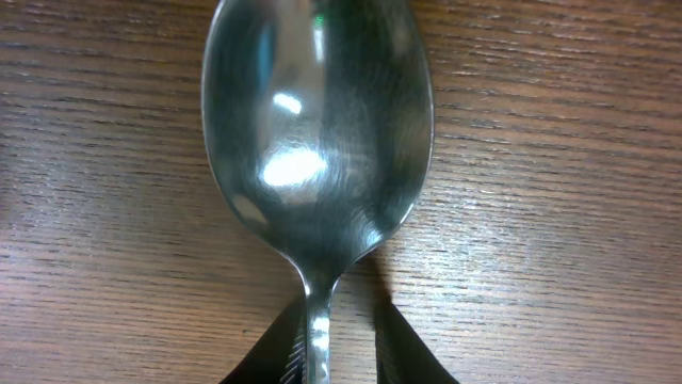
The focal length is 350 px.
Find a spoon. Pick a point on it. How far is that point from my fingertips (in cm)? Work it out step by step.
Where the fingertips would meet: pixel (337, 317), depth ≈ 9.5 cm
Spoon: pixel (318, 99), depth ≈ 7.1 cm
Forward = object depth − fingertip depth = 7.1 − 9.5 = -2.4 cm
Right of the fingertips ≈ -0.4 cm
Down from the fingertips ≈ -5.3 cm
Straight-line distance = √(forward² + right² + down²) = √((-2.4)² + (-0.4)² + (-5.3)²) = 5.8 cm
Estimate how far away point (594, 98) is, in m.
0.071
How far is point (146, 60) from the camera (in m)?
0.067
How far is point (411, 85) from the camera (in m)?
0.070
